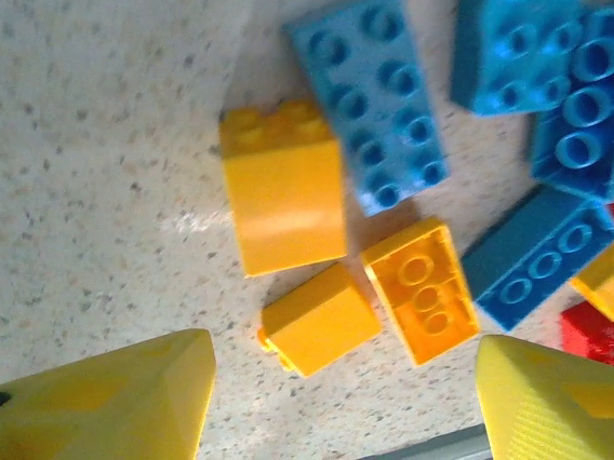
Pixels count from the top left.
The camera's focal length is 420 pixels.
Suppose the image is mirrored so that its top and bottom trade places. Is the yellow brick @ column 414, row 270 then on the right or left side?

right

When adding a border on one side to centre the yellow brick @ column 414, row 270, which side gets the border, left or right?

right

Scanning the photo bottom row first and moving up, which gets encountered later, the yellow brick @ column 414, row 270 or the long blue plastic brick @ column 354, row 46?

the long blue plastic brick

